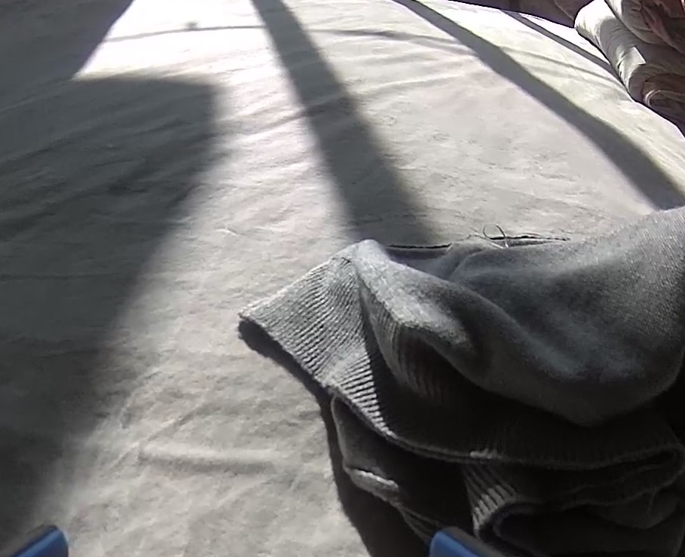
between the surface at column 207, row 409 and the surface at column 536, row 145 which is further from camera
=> the surface at column 536, row 145
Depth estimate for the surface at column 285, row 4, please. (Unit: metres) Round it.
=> about 1.06 m
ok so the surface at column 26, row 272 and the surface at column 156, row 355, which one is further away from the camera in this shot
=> the surface at column 26, row 272
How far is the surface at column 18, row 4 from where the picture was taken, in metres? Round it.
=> about 1.17 m
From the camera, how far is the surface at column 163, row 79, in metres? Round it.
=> about 0.62 m
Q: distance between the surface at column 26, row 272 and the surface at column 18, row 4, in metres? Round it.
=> about 1.28 m
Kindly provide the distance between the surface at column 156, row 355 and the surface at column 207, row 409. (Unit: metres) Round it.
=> about 0.04 m
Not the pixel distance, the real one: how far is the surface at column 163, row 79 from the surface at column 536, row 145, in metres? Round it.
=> about 0.42 m
